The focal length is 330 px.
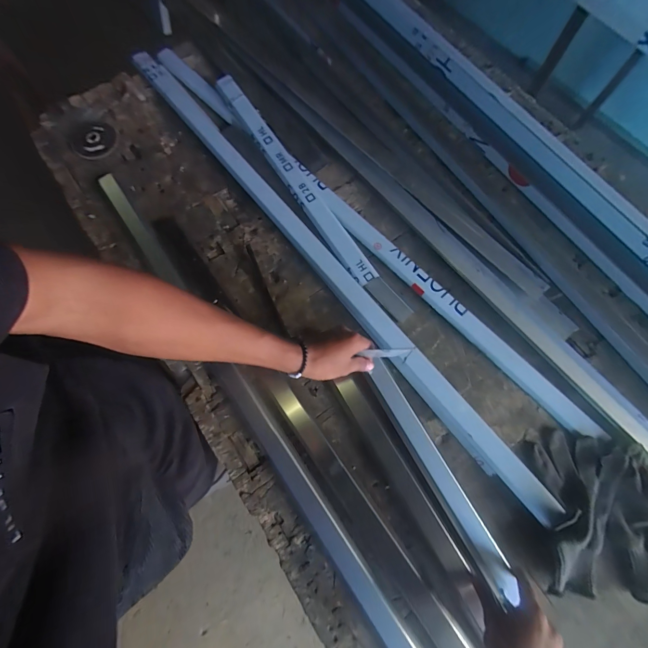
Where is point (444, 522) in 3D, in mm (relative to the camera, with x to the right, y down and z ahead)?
(178, 292, 484)

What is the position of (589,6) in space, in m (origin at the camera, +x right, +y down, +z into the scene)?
(0.594, -0.709, 0.734)

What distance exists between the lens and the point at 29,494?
0.235m

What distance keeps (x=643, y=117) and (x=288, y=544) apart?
215.2 cm

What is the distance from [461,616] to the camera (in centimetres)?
45.3

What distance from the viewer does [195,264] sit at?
2.027ft

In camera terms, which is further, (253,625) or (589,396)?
(253,625)

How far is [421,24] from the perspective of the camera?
2.275ft

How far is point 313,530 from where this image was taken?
1.643ft

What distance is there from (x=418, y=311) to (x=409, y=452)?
24.0cm

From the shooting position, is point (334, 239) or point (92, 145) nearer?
point (334, 239)

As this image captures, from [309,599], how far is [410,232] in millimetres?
619

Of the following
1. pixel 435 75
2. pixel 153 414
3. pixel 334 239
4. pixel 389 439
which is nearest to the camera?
pixel 153 414

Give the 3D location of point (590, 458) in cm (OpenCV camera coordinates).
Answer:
(41.0, 20.7, 50.5)

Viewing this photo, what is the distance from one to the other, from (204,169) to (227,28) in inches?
20.37

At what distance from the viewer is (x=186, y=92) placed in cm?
72.8

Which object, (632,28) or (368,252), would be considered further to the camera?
(632,28)

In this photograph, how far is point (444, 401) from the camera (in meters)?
0.532

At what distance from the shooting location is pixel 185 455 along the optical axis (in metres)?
0.485

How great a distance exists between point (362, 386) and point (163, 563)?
0.362m

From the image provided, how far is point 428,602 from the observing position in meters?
0.462

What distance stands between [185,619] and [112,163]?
1.435 metres

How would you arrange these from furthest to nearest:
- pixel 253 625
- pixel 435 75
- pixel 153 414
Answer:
1. pixel 253 625
2. pixel 435 75
3. pixel 153 414
